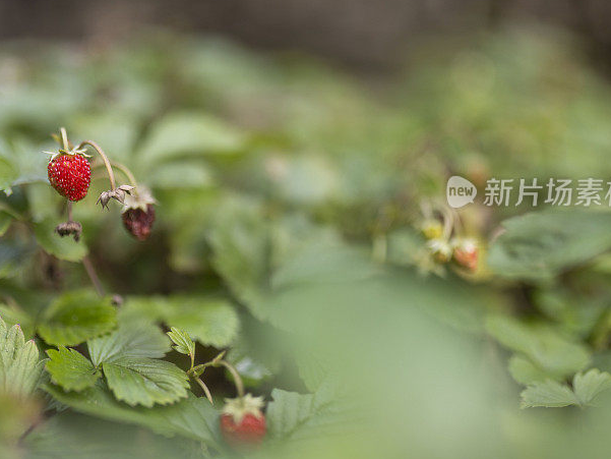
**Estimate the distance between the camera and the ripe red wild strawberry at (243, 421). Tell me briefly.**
I'd estimate 16.5 centimetres.

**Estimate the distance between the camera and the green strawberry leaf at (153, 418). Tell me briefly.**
I'd estimate 16.1 centimetres.

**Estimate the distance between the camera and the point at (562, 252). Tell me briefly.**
I'd estimate 21.0 centimetres.

